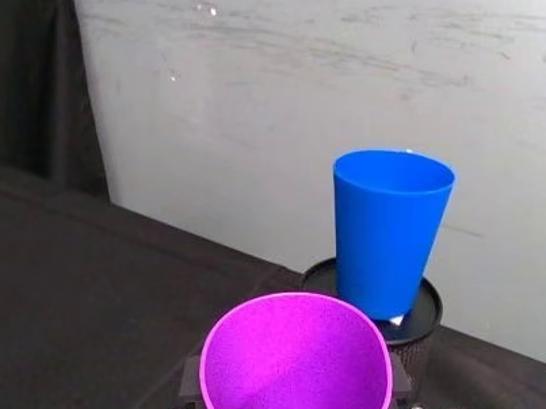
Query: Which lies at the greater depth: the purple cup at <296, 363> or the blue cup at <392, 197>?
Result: blue cup
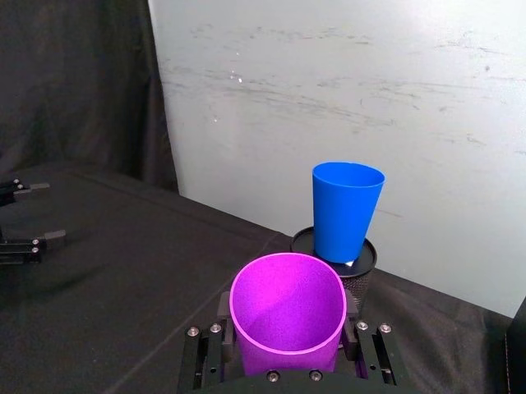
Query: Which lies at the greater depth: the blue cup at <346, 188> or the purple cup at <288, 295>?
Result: blue cup
